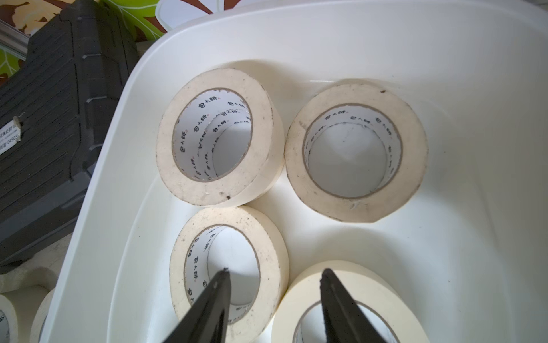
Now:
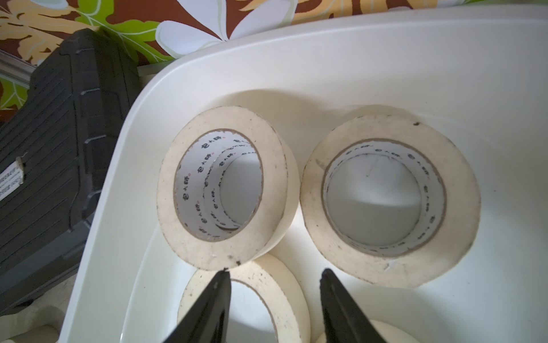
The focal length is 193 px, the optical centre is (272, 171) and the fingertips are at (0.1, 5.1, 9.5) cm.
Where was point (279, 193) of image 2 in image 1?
[266, 139]
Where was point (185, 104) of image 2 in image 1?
[185, 67]
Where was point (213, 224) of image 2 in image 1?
[206, 177]
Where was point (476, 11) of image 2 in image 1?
out of view
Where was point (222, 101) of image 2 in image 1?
[218, 66]
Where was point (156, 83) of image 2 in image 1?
[160, 45]
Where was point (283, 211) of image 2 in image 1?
[268, 154]
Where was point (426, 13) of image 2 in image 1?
out of view
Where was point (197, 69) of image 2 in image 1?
[197, 35]
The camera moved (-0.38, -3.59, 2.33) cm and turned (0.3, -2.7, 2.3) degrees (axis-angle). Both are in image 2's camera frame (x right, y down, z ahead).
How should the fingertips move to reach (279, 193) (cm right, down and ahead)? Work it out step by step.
Match in image 1: (266, 139)
Lens distortion: small, but non-square pixels can throw off triangulation
Depth ≈ 12.8 cm
Right of the camera = (x - centre x) * depth / focal length = (279 - 272) * 12.8 / 193 = 0.5 cm
Down from the camera = (y - centre y) * depth / focal length = (193 - 171) * 12.8 / 193 = 1.5 cm
Offset = (right, down, depth) - fingertips = (0.5, 1.5, 12.8) - (0.1, 5.1, 9.5) = (0.4, -3.6, 3.3) cm
Is that point where the fingertips would close? no
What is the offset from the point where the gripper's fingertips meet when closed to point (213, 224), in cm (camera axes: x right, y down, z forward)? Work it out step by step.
Match in image 1: (206, 177)
Lens distortion: small, but non-square pixels can throw off triangulation
Depth ≈ 17.6 cm
Right of the camera ≈ -5.4 cm
Down from the camera ≈ 4.6 cm
Offset = (right, down, depth) - fingertips = (-5.4, 4.6, 17.6) - (0.1, 5.1, 9.5) = (-5.5, -0.5, 8.1) cm
Is that point where the fingertips would close? no
